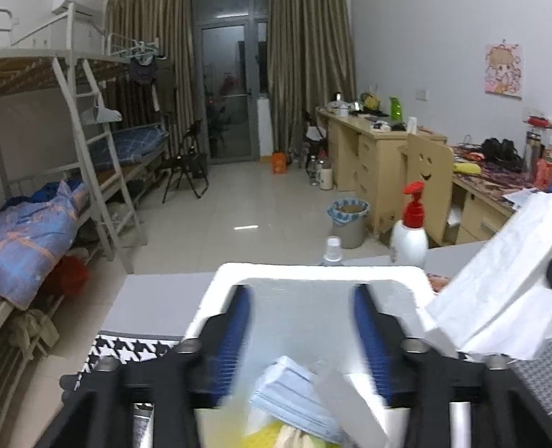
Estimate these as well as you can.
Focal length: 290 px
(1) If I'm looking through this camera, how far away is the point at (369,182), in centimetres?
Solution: 191.0 centimetres
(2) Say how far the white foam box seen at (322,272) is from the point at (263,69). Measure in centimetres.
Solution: 379.6 centimetres
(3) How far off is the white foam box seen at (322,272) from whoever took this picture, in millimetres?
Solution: 228 millimetres
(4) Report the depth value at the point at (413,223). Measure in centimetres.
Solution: 30.6 centimetres
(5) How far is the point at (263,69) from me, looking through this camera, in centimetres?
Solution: 338.8 centimetres
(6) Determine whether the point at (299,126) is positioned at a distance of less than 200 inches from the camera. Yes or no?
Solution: yes
